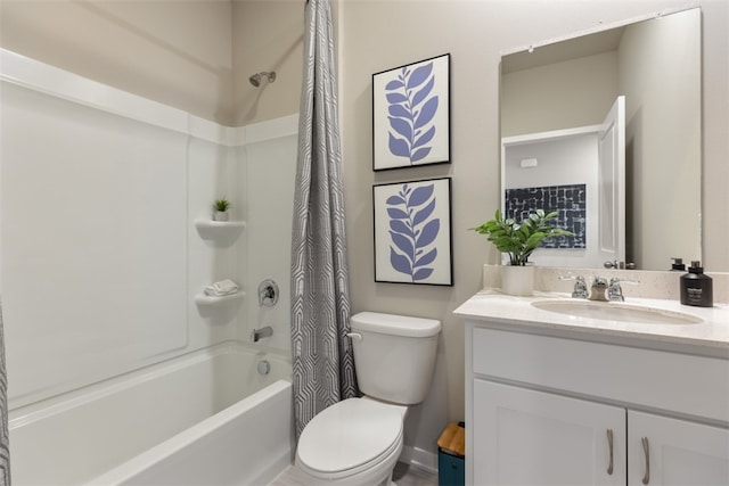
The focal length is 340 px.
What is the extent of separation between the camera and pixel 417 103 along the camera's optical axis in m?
1.67

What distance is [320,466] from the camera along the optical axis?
1.11 m

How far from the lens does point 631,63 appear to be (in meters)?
1.32

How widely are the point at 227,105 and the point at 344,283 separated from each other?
160 cm

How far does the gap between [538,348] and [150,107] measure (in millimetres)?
2209

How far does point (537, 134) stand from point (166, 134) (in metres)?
1.99

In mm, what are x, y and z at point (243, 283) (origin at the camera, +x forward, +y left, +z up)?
(2318, 839, -283)

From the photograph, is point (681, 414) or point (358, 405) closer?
point (681, 414)

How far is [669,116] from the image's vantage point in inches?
49.6

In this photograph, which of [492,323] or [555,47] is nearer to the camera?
[492,323]

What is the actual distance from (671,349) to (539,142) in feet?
3.07

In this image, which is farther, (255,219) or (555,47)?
(255,219)

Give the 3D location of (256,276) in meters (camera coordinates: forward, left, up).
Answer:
(2.27, 0.73, -0.22)

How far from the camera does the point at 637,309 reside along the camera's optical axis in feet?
3.81

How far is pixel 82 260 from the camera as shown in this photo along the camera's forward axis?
1615 mm

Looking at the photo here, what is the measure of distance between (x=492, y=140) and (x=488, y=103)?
0.18 meters

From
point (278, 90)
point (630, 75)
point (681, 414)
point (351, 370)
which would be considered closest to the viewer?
point (681, 414)

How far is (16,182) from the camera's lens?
1416 mm

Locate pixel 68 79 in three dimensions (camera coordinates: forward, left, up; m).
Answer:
(1.56, 1.37, 0.76)

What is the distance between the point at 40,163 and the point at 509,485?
2252 mm

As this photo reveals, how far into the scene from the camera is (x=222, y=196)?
232cm

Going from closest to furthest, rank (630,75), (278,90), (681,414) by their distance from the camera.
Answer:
(681,414), (630,75), (278,90)

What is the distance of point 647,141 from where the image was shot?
4.25ft
